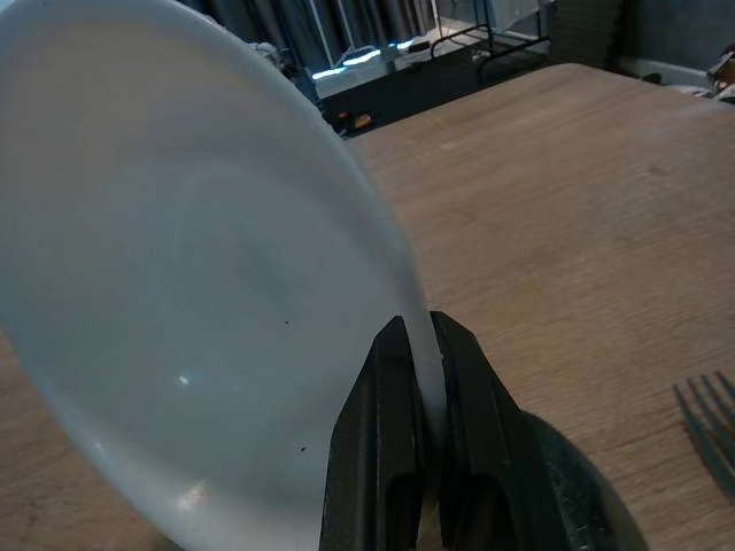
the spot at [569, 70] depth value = 406mm.
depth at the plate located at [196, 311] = 144mm.
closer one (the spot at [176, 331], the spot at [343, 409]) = The spot at [343, 409].
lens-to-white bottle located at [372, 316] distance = Not visible.
